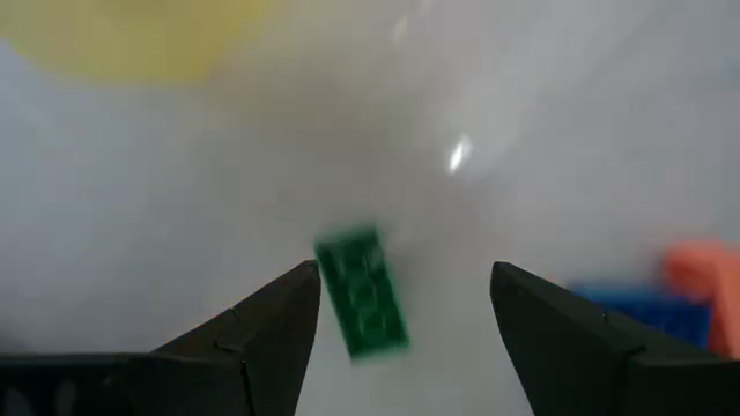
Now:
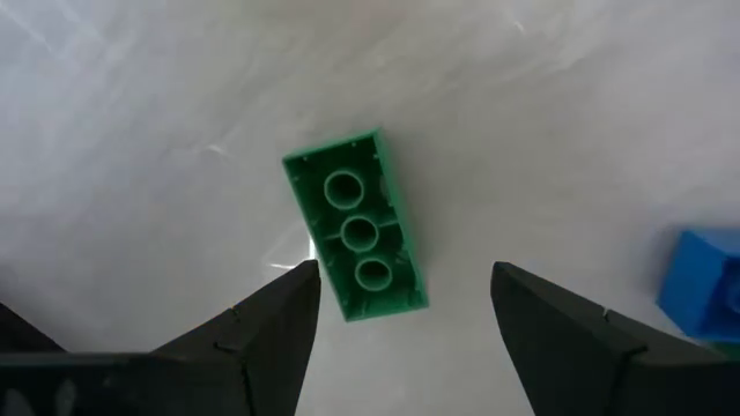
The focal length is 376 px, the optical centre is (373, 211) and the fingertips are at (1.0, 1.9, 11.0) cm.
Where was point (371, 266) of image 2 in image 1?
[370, 320]
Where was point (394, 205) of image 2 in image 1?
[389, 276]
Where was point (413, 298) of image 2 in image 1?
[400, 342]
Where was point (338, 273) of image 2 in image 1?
[345, 325]
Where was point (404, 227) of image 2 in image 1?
[394, 290]
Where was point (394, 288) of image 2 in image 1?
[386, 336]
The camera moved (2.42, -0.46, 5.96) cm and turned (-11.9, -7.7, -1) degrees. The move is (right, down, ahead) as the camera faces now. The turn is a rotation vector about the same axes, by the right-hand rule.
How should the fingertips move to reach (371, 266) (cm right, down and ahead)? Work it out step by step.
Match in image 1: (370, 320)
Lens distortion: small
Without the rotation = (370, 320) rotated by (11.9, 7.7, 1) degrees = (419, 240)
Shift in x = 419 - 371 = 48 px
Pixels from centre = 419 - 373 = 46 px
Depth = (focal length * move right - pixels from centre * move ahead) / shift = (376 * 2.42 - 46 * 5.96) / 48 = (909.92 - 274.16) / 48 = 635.76 / 48 = 13.2 cm
Right of the camera = (x - centre x) * depth / focal length = (371 - 373) * 13.2 / 376 = -0.1 cm
Down from the camera = (y - centre y) * depth / focal length = (266 - 211) * 13.2 / 376 = 1.9 cm
Offset = (right, down, depth) - fingertips = (-0.1, 1.9, 13.2) - (1.0, 1.9, 11.0) = (-1.1, 0.0, 2.2) cm
Between the fingers? no
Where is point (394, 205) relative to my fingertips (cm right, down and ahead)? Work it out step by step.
Match in image 1: (389, 276)
Lens distortion: small
Without the rotation = (389, 276) rotated by (11.9, 7.7, 1) degrees = (439, 198)
Shift in x = 439 - 394 = 45 px
Pixels from centre = 439 - 373 = 66 px
Depth = (focal length * move right - pixels from centre * move ahead) / shift = (376 * 2.42 - 66 * 5.96) / 45 = (909.92 - 393.36) / 45 = 516.56 / 45 = 11.5 cm
Right of the camera = (x - centre x) * depth / focal length = (394 - 373) * 11.5 / 376 = 0.6 cm
Down from the camera = (y - centre y) * depth / focal length = (205 - 211) * 11.5 / 376 = -0.2 cm
Offset = (right, down, depth) - fingertips = (0.6, -0.2, 11.5) - (1.0, 1.9, 11.0) = (-0.4, -2.1, 0.5) cm
Between the fingers? maybe
